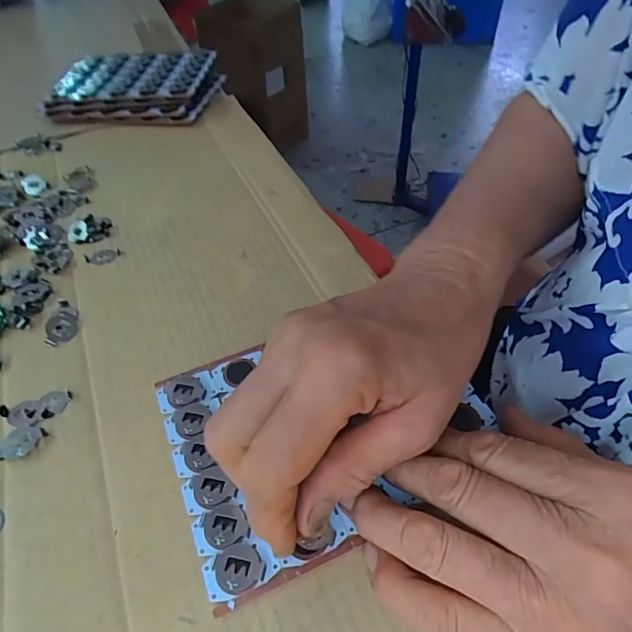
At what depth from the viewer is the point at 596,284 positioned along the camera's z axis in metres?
0.242

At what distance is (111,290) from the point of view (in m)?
0.303

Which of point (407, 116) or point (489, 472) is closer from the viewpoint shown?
point (489, 472)

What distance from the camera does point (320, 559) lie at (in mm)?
191

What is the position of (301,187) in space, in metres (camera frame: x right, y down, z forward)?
(-0.012, -0.103, 0.374)

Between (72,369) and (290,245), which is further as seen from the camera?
(290,245)

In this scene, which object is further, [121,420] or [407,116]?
[407,116]

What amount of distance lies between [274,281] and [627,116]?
0.209 meters

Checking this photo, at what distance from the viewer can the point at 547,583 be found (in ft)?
0.461

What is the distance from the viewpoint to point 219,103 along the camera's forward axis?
1.551 ft

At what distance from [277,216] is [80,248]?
14.1cm

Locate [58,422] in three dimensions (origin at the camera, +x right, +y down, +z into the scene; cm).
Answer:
(-13.2, 5.5, 23.9)

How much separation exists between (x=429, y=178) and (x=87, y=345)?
1.712m

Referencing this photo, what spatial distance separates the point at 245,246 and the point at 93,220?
121mm

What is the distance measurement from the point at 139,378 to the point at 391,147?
2.002 meters

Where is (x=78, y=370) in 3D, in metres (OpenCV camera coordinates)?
(-0.132, 0.030, 0.260)

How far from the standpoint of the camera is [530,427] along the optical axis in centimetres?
21.0

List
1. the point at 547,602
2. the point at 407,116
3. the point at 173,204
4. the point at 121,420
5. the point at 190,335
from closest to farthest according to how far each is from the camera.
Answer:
the point at 547,602
the point at 121,420
the point at 190,335
the point at 173,204
the point at 407,116

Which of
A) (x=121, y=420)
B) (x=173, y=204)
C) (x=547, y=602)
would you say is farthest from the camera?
(x=173, y=204)

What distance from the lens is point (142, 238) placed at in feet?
1.107

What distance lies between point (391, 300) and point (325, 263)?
134mm

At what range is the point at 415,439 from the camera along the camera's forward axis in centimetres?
17.9

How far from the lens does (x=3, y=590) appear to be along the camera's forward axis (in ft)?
0.626
